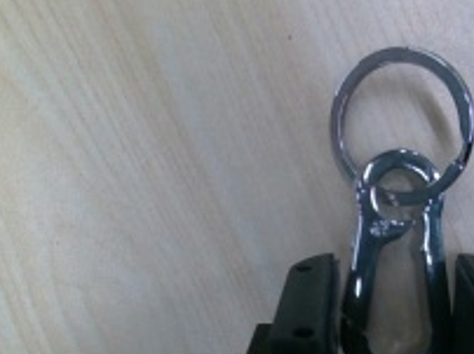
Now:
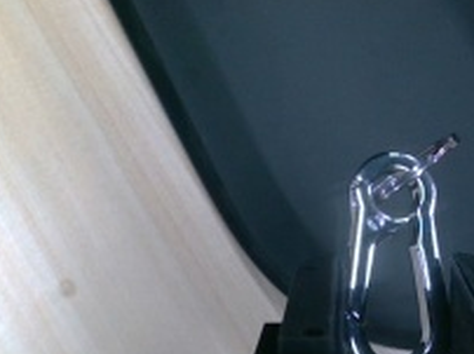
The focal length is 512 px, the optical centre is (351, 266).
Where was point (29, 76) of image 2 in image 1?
out of view
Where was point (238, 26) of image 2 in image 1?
out of view
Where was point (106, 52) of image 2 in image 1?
out of view
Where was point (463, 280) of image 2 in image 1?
on the gripper
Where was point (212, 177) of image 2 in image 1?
out of view
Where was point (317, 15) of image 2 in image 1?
out of view
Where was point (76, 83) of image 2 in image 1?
out of view
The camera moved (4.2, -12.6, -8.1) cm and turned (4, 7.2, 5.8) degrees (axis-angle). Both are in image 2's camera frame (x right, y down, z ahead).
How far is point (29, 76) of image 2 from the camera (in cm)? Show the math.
Same point in image 1: out of view, so can't triangulate
Estimated depth ≈ 17.8 cm
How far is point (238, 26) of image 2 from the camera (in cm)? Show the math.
Same point in image 1: out of view, so can't triangulate
Estimated depth ≈ 18.0 cm
